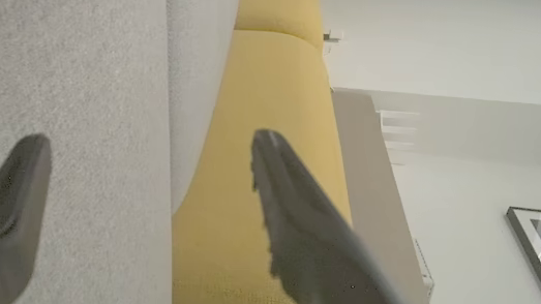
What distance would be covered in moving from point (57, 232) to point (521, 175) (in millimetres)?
2332

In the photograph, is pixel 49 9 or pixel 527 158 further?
pixel 527 158

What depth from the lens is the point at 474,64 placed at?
246.1 cm

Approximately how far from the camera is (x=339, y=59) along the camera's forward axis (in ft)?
7.79

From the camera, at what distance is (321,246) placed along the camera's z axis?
3.21 inches

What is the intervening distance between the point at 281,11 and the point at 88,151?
1.74 m

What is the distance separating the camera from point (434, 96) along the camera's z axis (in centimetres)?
218.5

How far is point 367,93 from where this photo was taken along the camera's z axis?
2.15 meters

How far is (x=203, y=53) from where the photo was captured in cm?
77.9

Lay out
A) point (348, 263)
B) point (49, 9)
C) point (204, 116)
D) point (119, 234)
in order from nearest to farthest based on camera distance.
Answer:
1. point (348, 263)
2. point (49, 9)
3. point (119, 234)
4. point (204, 116)

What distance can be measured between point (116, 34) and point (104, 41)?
20mm

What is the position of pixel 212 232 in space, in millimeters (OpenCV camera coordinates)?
(-105, 143, 928)

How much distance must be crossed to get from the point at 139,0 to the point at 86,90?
0.10m

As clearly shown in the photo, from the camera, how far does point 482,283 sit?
70.09 inches

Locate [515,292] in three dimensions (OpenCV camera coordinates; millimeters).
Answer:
(725, 420, 1773)

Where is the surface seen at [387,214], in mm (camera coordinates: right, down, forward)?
(315, 171, 1556)

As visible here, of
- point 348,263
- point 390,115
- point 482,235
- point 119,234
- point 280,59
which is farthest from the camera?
point 390,115

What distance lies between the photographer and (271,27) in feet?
5.91

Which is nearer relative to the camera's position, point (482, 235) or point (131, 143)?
point (131, 143)

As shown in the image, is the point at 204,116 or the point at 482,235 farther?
the point at 482,235

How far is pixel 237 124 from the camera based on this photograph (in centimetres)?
122.6

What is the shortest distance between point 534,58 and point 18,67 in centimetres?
275.8

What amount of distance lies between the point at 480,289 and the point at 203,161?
3.596ft
